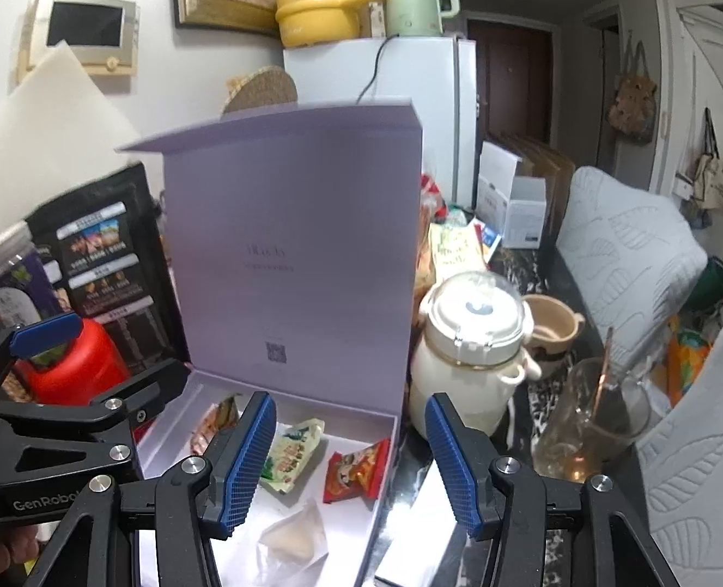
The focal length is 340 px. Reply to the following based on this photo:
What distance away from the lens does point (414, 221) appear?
211 millimetres

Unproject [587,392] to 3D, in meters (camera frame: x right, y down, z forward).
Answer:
(0.200, 0.084, 0.237)

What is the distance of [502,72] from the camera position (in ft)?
9.056

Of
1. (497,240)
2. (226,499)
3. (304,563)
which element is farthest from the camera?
(497,240)

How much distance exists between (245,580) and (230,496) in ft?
0.746

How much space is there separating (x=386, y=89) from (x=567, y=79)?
3.024 metres

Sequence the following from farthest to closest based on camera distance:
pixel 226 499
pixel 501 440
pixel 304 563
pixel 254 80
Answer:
pixel 254 80
pixel 501 440
pixel 304 563
pixel 226 499

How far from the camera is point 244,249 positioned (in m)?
0.251

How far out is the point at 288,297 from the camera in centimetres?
25.7

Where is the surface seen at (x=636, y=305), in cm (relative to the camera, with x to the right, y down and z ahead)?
(39.9, 1.2, 36.5)

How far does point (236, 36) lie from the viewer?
0.634m

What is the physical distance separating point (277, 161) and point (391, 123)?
0.284ft

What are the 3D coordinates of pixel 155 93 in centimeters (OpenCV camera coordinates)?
(-38.5, -38.7, 46.4)

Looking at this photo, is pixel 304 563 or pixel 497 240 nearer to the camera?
pixel 304 563

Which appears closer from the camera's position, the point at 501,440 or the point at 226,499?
the point at 226,499

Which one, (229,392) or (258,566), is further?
(229,392)

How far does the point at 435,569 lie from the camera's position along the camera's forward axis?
7.45 inches

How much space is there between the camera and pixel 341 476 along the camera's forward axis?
0.805 ft

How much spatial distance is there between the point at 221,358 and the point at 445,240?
393 mm

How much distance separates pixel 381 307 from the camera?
9.40 inches

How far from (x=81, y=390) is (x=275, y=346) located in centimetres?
18.5

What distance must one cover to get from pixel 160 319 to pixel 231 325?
109 millimetres

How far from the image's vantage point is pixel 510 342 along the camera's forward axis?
225mm
